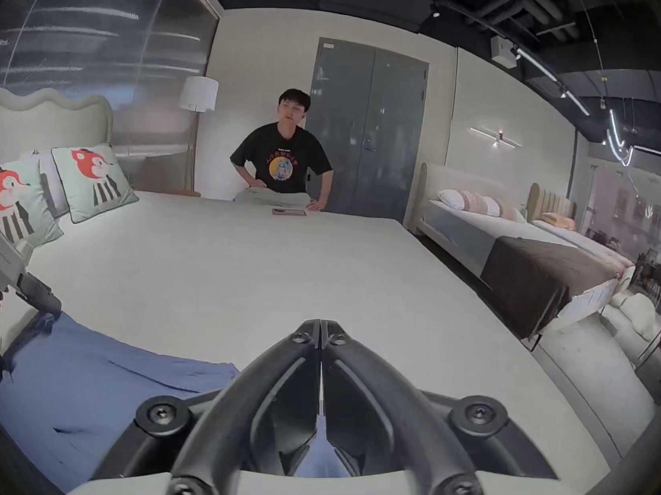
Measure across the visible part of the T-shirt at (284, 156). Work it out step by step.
Real size ≈ 45.4 cm
Edges: (266, 184), (304, 129)
Size in pixels = √((304 - 266)² + (184 - 129)²) = 67 px
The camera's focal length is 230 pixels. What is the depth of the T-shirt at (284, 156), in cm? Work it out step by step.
Depth = focal length · real size / size in pixels = 230 · 45.4 / 67 = 155.9 cm
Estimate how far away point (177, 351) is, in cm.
26.6
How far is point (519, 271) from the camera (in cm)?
109.3
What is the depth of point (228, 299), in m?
0.422
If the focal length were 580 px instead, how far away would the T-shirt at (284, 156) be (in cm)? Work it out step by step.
Depth = focal length · real size / size in pixels = 580 · 45.4 / 67 = 393.0 cm
